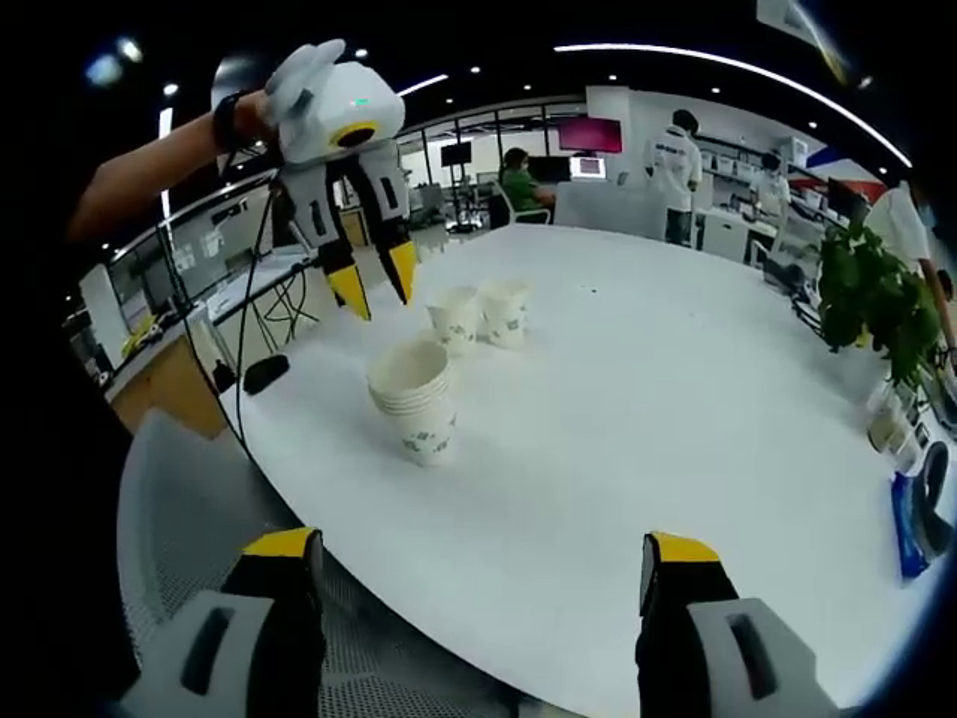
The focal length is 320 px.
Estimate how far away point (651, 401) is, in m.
0.338
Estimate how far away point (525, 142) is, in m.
4.270
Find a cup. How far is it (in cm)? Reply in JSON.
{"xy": [453, 314], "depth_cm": 40.1}
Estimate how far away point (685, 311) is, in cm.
50.0
